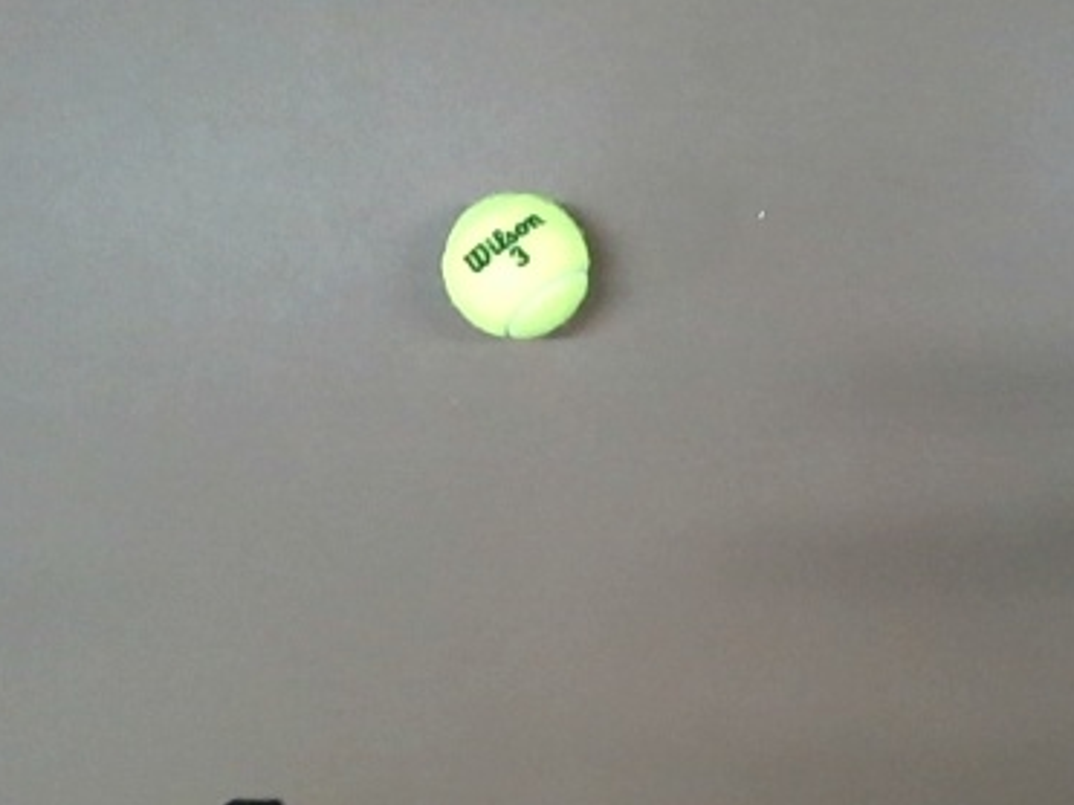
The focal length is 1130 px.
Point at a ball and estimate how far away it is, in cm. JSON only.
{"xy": [516, 256], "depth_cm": 51.0}
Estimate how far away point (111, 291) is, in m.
0.570
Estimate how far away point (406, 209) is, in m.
0.565
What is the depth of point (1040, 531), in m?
0.595
